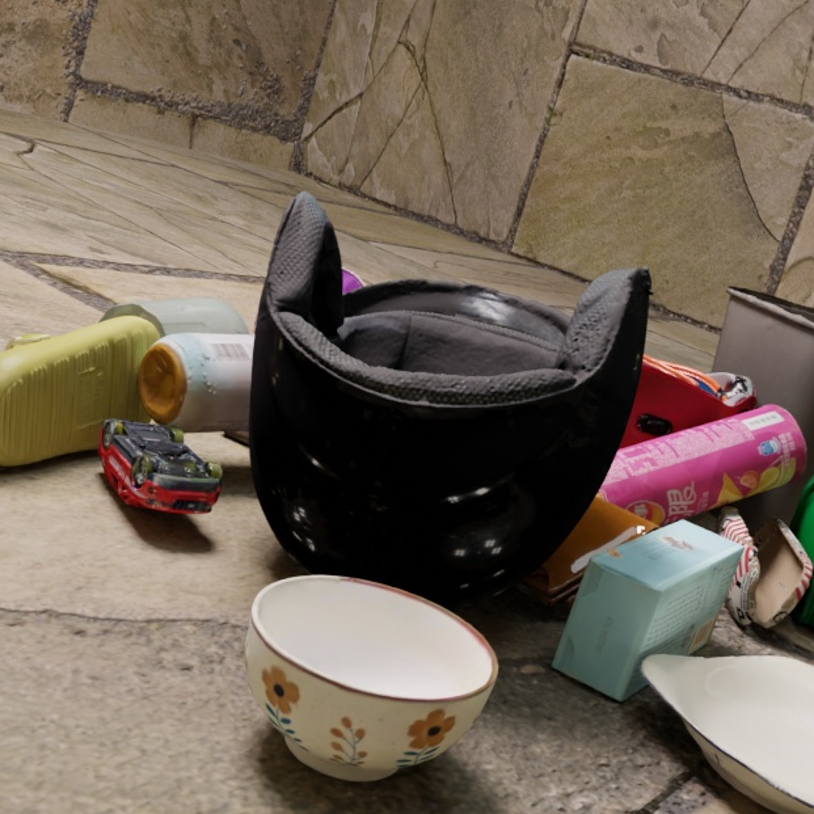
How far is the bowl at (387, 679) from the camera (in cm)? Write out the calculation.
Endpoints: (246, 671), (497, 671)
Actual size ~ 11.3 cm
Size in pixels = 497 - 246 = 251 px
Focal length ~ 1200 px
Distance from the camera = focal length * actual size / size in pixels = 1200 * 11.3 / 251 = 54.0 cm
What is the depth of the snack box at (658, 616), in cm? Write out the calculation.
Endpoints: (685, 520), (605, 695)
Actual size ~ 12.3 cm
Size in pixels = sqrt((685 - 605)**2 + (695 - 520)**2) = 192 px
Distance from the camera = focal length * actual size / size in pixels = 1200 * 12.3 / 192 = 76.9 cm
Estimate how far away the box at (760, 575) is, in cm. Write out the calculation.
Endpoints: (766, 521), (766, 628)
Actual size ~ 8.4 cm
Size in pixels = 628 - 521 = 107 px
Distance from the camera = focal length * actual size / size in pixels = 1200 * 8.4 / 107 = 94.2 cm
